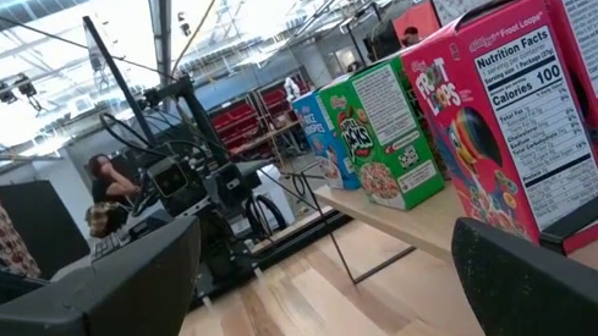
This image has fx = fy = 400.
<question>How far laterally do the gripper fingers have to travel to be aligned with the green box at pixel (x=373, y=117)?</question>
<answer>53 mm to the right, roughly.</answer>
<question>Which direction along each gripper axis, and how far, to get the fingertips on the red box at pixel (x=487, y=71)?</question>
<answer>It's 76 mm to the right, 34 mm up and 85 mm forward.</answer>
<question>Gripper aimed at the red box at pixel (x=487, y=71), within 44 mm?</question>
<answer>nope</answer>
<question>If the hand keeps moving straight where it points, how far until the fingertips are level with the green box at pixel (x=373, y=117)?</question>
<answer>Looks like 213 mm.</answer>
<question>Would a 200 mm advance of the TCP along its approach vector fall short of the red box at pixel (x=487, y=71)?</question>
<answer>nope</answer>
